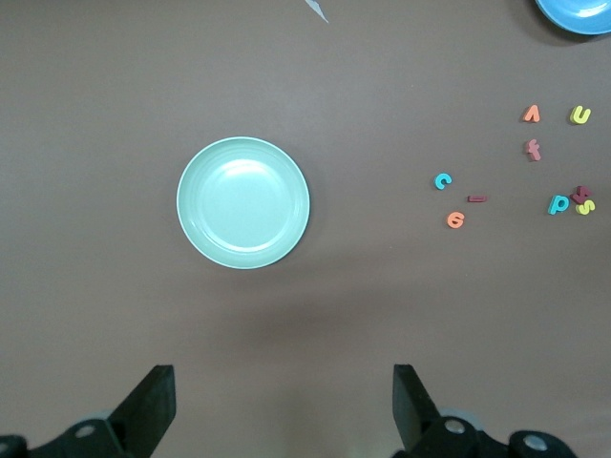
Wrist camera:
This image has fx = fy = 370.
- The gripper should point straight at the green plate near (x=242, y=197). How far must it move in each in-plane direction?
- Correction is 9.0 cm left and 8.0 cm up.
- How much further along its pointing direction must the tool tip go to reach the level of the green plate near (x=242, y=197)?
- 41.0 cm forward.
